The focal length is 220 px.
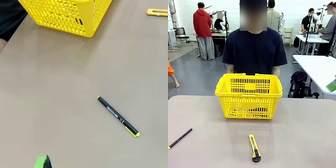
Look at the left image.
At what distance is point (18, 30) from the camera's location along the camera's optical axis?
26.65 inches

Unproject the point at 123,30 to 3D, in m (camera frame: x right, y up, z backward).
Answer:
(0.112, 0.155, -0.623)

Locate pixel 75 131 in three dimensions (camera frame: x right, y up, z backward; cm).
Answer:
(-2.1, -10.9, -51.5)

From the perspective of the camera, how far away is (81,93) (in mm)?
555

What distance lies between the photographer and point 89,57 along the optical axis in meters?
0.597

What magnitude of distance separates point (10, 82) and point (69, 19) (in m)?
0.232

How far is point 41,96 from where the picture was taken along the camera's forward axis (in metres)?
0.566

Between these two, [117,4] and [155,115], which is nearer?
[155,115]

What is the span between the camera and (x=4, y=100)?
57.8 centimetres

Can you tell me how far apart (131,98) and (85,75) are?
0.132m

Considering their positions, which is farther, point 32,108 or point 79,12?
point 32,108

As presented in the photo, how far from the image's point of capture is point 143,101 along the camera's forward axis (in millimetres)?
523

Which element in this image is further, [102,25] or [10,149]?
[102,25]

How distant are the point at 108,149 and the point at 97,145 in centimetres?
2.5

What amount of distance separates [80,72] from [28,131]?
200 millimetres

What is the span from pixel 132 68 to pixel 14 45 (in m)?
0.355

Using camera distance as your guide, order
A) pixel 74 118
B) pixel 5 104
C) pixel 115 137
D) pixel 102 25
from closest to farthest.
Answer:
pixel 115 137 → pixel 74 118 → pixel 5 104 → pixel 102 25

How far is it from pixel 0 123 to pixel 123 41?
1.293ft

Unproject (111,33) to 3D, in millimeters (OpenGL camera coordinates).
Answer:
(78, 143, -623)

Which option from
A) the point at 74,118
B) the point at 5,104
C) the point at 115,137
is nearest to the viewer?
the point at 115,137

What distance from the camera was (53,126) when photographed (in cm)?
52.7

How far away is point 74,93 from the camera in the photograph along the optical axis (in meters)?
0.558

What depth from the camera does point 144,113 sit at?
0.510 m
